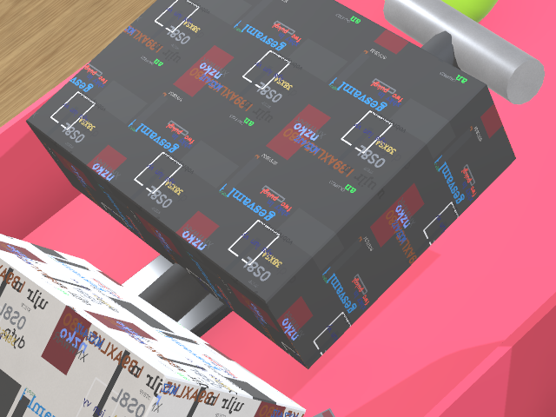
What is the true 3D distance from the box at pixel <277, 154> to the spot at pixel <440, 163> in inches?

3.3

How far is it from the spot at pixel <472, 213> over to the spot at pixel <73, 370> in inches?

12.5

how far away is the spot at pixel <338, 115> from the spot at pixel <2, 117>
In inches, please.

87.7

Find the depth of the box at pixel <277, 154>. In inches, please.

34.4

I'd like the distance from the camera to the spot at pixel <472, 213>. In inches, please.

38.0

